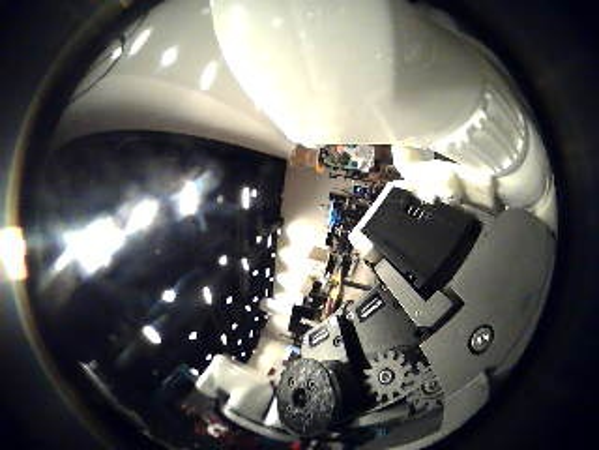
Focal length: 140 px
Input: Check: the spot at <296, 310> nearer than 4 m to camera?
Output: yep
Input: between the spot at <334, 263> and the spot at <274, 345> which is further from camera
Output: the spot at <274, 345>
Input: Estimate the camera's range to the spot at <302, 270>. No need to be exact.
Output: around 5.6 m
Input: If I'm looking through this camera, how far away is the spot at <279, 169>? No need to be exact.
Output: around 5.4 m
Input: I want to know how far the spot at <377, 165> is from the camera. No need to be exact.
Output: around 0.9 m
Input: Give the depth of the spot at <336, 233> relative to the camera. No need to be exact.
Output: around 5.2 m
